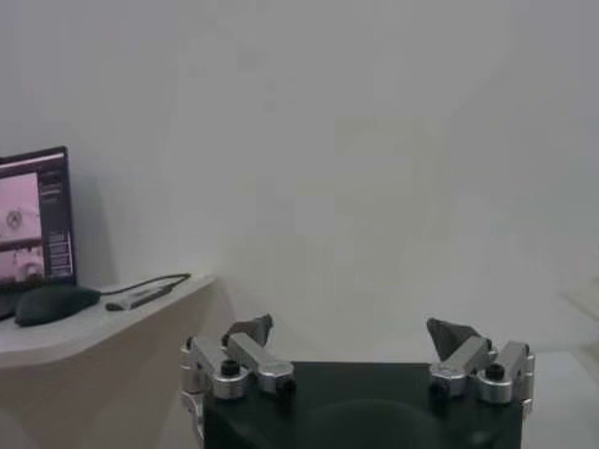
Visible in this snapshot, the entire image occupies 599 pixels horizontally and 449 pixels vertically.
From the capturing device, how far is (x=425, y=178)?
63.8 cm

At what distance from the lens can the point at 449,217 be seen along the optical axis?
633mm

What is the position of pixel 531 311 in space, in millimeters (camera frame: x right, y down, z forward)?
(375, 141, 615)

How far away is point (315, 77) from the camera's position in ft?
2.193

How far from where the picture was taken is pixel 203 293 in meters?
0.746

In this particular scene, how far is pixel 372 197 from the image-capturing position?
65.9 centimetres

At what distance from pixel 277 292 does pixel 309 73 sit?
37.6 cm

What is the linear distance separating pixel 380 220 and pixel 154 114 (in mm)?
443

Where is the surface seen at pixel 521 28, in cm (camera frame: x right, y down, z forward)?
(34.5, -30.4, 59.1)

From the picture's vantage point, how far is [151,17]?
72.9 cm

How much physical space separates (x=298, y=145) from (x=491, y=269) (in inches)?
14.86

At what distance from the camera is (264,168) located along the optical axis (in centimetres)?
69.9

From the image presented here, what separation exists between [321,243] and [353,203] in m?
0.087

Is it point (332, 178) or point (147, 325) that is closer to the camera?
point (332, 178)

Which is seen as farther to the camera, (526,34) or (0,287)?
(0,287)

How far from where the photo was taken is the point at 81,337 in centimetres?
42.1

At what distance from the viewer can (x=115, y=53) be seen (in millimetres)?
750

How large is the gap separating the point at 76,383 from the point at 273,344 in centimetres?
41.9

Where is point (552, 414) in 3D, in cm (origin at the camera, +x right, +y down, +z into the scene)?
(31.4, 23.6, 46.8)

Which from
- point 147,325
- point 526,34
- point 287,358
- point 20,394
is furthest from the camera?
point 20,394

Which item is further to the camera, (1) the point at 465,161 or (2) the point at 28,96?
(2) the point at 28,96

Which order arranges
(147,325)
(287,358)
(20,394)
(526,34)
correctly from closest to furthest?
(526,34) < (287,358) < (147,325) < (20,394)

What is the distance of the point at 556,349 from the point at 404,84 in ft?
1.622
